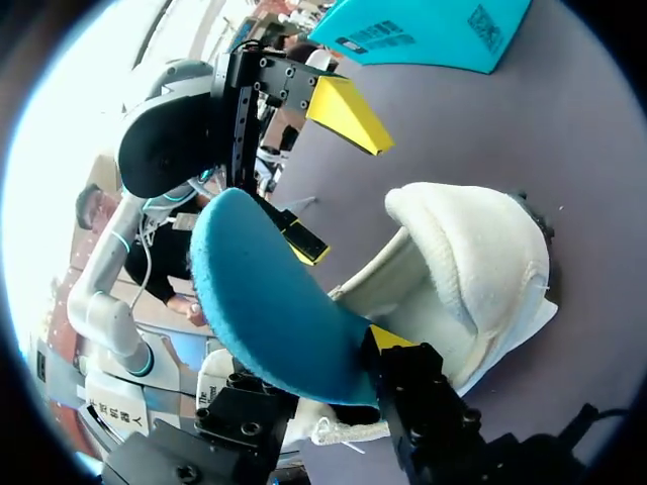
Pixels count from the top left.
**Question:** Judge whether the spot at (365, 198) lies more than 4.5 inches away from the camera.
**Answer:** yep

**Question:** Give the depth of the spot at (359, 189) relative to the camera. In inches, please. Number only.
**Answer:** 11.3

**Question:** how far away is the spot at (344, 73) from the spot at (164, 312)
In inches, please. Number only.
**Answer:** 111.9

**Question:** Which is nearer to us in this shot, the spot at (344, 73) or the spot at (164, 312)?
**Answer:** spot at (344, 73)

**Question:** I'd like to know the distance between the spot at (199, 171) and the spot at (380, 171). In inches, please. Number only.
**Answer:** 8.0

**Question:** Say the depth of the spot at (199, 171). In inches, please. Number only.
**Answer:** 5.1

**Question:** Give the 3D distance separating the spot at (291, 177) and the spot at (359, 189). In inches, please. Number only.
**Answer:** 15.2

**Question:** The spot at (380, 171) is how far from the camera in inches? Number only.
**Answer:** 9.9

